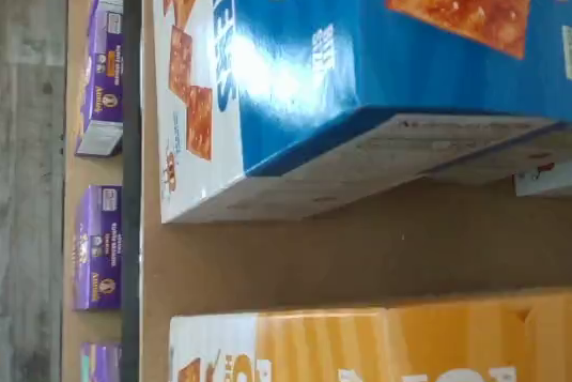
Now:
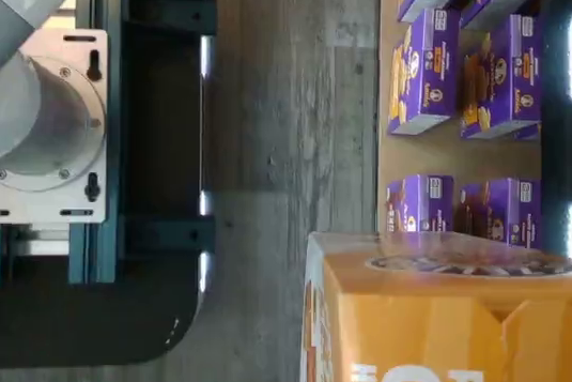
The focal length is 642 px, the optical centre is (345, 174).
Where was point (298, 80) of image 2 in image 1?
out of view
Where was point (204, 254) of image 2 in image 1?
out of view
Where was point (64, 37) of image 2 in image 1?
out of view
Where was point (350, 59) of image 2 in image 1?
[36, 76]
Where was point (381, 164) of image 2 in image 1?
[67, 188]
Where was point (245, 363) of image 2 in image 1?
out of view
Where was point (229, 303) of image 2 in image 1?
out of view
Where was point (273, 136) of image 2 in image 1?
out of view
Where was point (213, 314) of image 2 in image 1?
out of view
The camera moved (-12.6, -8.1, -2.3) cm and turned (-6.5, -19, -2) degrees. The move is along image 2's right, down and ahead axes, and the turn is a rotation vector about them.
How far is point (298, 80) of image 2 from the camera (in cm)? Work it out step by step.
In image 1: out of view, so can't triangulate
Depth by eye ≈ 107.4 cm
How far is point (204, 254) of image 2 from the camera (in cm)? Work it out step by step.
In image 1: out of view, so can't triangulate
Depth by eye ≈ 71.8 cm
